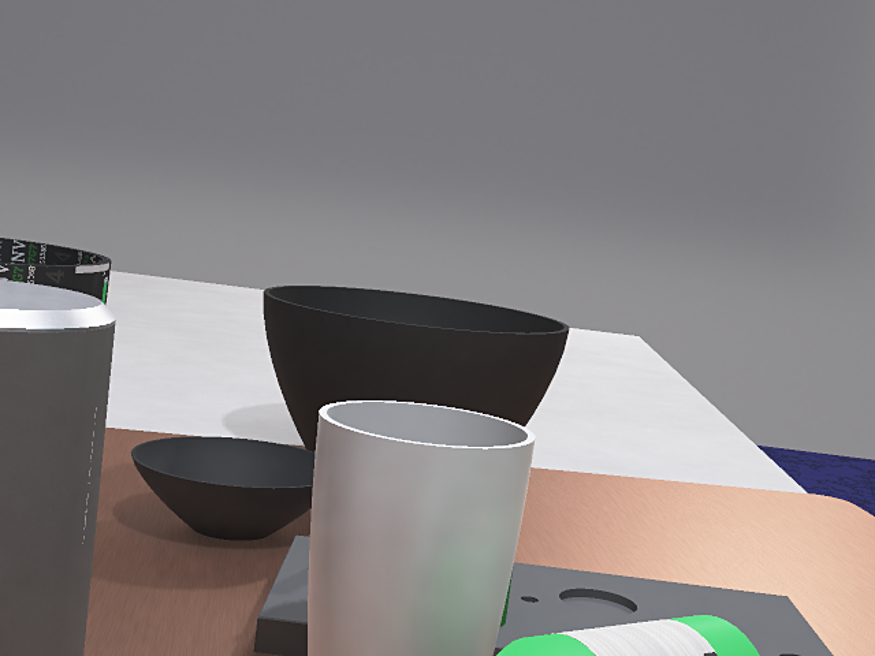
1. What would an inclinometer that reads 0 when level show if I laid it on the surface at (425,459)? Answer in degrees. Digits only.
89
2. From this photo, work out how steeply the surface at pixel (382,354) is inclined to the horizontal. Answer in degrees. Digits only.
77
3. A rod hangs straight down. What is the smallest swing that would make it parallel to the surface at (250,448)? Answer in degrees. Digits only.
29
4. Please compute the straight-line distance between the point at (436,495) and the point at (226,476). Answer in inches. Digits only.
10
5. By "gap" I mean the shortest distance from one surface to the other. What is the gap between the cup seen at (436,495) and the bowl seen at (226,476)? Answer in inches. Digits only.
4
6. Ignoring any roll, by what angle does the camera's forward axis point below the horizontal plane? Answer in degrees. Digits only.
7
